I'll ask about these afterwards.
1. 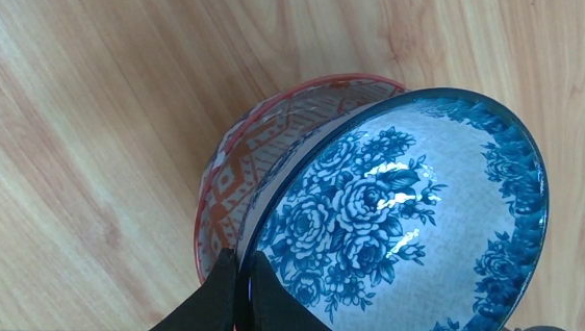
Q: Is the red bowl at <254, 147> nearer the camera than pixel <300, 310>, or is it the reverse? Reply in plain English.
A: The closer one is pixel <300, 310>.
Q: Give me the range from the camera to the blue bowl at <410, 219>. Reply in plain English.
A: Roughly 182 millimetres.
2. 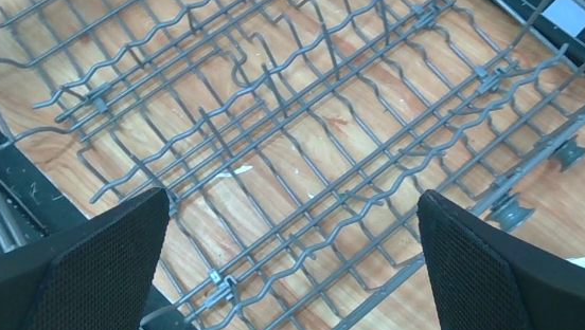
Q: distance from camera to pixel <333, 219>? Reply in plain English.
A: I'd estimate 381 millimetres.
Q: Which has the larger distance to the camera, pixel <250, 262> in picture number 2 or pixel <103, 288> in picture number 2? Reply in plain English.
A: Pixel <250, 262> in picture number 2 is the more distant one.
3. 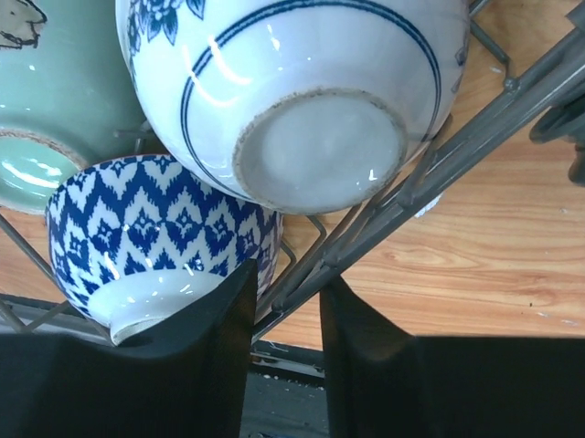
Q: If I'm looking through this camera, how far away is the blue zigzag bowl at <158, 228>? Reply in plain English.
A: It's 154 millimetres away.
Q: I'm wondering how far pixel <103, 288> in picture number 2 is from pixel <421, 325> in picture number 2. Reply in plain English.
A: It's about 300 millimetres.
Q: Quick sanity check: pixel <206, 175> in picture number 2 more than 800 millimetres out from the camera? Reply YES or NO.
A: NO.
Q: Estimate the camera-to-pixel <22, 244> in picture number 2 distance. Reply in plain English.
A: Pixel <22, 244> in picture number 2 sits about 328 millimetres away.
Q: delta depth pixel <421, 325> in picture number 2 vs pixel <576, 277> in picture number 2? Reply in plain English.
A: Pixel <421, 325> in picture number 2 is 275 millimetres farther back.
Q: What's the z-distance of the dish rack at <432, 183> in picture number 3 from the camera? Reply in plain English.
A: Somewhere near 90 millimetres.
